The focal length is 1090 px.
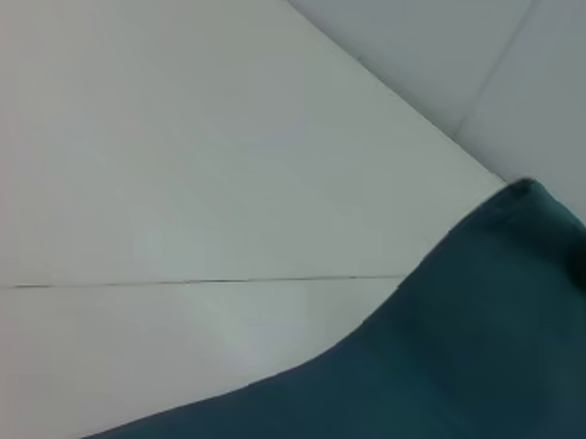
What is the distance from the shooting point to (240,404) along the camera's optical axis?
1.484 feet

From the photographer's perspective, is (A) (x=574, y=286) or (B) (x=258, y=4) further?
(B) (x=258, y=4)

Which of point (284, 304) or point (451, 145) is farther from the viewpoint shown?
point (451, 145)

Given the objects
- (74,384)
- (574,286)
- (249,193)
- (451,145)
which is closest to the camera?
(74,384)

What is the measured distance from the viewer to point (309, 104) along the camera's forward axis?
88.4cm

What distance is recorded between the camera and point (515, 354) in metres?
0.51

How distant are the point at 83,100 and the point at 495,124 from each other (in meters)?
0.45

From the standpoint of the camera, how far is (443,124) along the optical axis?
102.1 cm

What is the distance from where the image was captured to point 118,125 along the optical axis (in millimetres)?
653

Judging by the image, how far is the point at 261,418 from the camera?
0.45 m

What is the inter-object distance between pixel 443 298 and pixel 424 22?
56.1 cm

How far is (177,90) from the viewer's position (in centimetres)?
75.9

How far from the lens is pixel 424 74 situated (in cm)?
103.5

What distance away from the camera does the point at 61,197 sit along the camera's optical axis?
54.3 cm

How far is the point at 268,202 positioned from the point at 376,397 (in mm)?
197

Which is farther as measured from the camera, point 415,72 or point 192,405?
point 415,72

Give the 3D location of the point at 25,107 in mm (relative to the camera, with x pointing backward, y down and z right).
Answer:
(-613, -62, -148)

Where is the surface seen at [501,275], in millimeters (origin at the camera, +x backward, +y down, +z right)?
(-519, 27, 100)

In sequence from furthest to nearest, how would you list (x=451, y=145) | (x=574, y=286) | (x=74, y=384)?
(x=451, y=145) > (x=574, y=286) > (x=74, y=384)

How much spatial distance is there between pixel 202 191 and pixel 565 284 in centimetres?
21.9

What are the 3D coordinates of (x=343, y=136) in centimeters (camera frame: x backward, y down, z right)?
(-85.2, -6.5, 4.0)

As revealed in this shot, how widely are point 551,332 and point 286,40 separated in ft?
1.86

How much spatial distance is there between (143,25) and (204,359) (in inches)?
16.82
